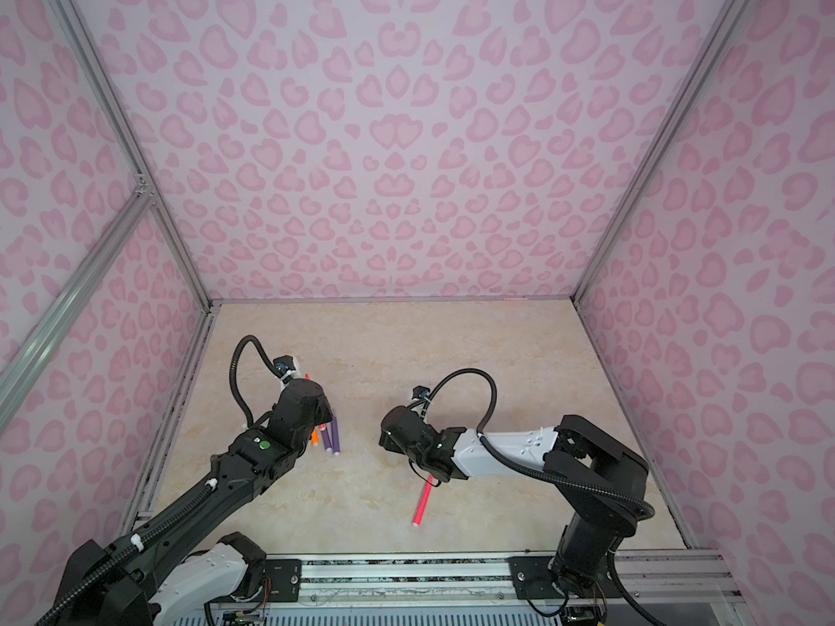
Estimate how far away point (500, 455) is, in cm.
53.5
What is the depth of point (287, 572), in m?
0.755
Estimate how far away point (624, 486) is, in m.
0.469
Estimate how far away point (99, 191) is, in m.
0.812
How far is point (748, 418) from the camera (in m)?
0.727
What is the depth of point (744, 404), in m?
0.730
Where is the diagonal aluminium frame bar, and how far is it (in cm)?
(87, 275), 72.9 cm
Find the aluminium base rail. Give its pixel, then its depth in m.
(463, 580), 0.757 m
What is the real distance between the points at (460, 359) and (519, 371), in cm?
16.1
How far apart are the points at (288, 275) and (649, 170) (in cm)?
97.2
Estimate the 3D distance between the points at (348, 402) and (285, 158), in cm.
61.4
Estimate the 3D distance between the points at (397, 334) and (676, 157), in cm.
77.1
